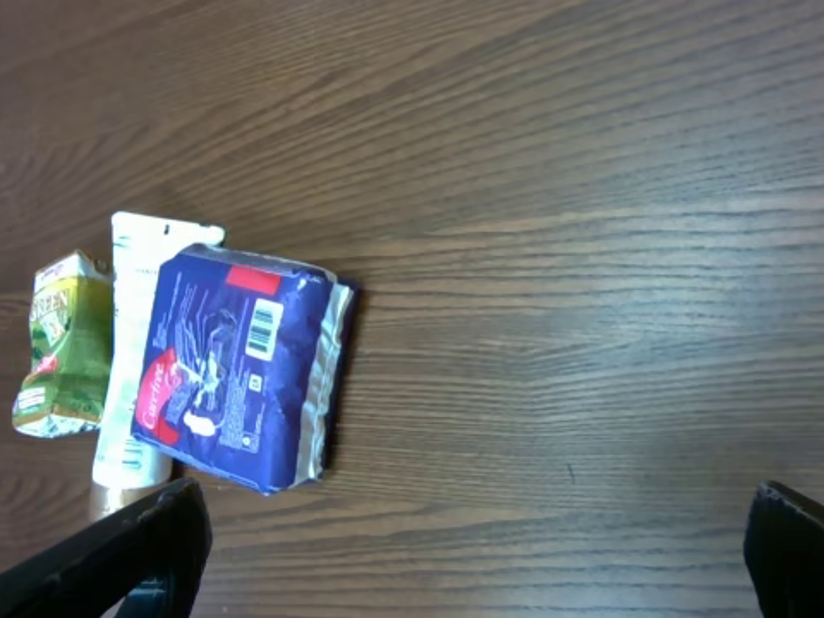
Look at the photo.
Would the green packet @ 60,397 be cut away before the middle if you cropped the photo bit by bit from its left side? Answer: Yes.
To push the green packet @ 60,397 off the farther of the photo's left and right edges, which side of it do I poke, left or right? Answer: Left.
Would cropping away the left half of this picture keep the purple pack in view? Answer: No.
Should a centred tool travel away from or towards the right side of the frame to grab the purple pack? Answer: Away from.
